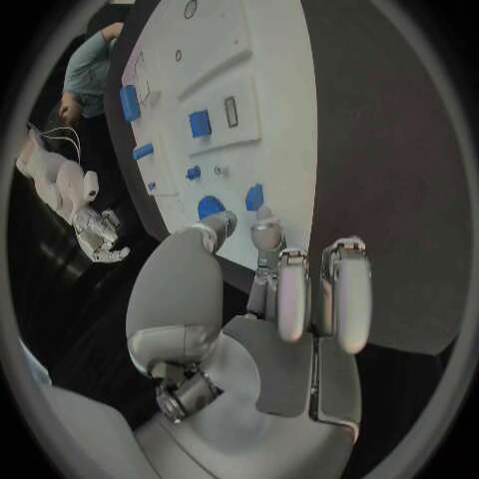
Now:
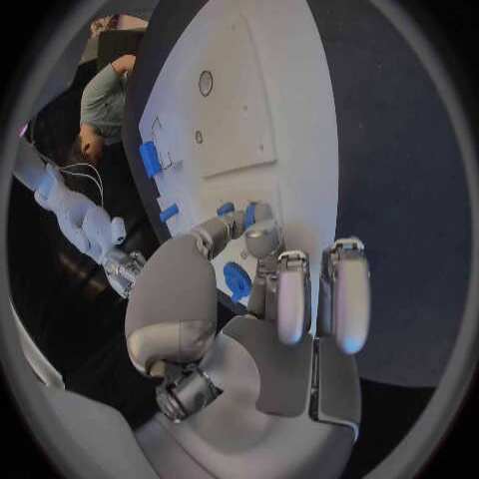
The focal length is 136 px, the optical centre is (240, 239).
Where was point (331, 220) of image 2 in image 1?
[314, 103]
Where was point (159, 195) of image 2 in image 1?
[135, 144]
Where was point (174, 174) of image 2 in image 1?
[151, 110]
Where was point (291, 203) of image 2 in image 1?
[269, 92]
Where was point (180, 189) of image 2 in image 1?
[156, 125]
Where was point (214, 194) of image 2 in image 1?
[189, 112]
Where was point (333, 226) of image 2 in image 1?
[318, 110]
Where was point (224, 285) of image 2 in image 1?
hidden
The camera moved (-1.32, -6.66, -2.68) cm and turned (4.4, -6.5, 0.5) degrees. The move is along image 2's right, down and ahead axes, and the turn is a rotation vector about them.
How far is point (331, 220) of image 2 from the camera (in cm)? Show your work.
In image 1: (314, 103)
Lens distortion: too large to triangulate
Depth ~ 10.2 cm
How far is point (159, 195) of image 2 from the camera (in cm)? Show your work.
In image 1: (135, 144)
Lens distortion: too large to triangulate
Depth ~ 31.3 cm
